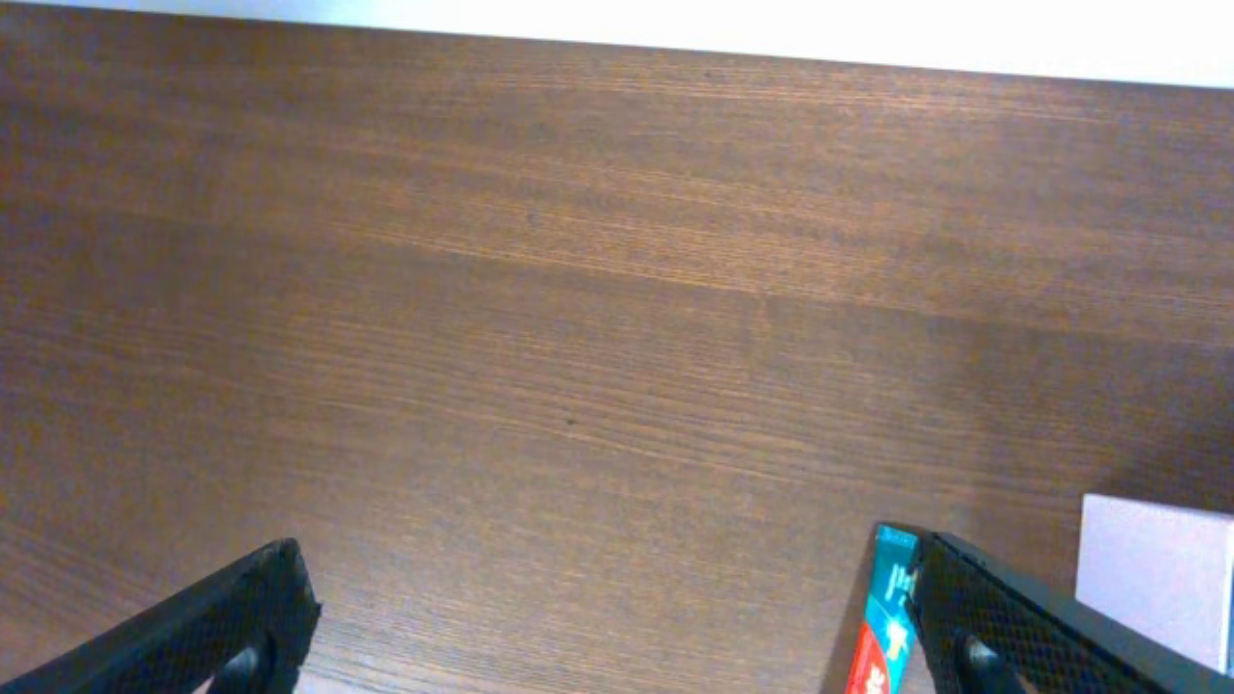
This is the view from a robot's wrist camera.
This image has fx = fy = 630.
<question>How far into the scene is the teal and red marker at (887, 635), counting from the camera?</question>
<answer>The depth is 32.2 cm.</answer>
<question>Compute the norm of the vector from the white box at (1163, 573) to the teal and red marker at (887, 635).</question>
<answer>Roughly 12.1 cm.</answer>
